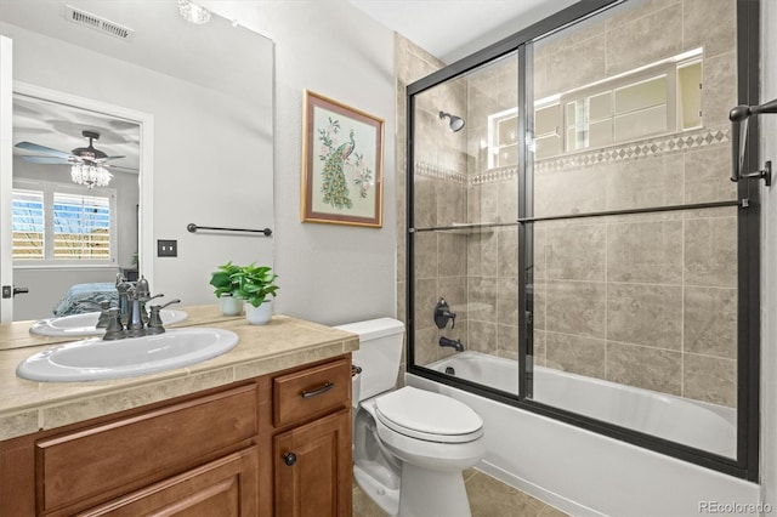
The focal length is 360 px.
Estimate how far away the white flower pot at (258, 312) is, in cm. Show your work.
Opposite edges: (244, 309), (273, 309)
Actual size ≈ 10.6 cm
Size in pixels = 273 - 244 = 29 px
Depth = focal length * actual size / size in pixels = 360 * 10.6 / 29 = 131.6 cm
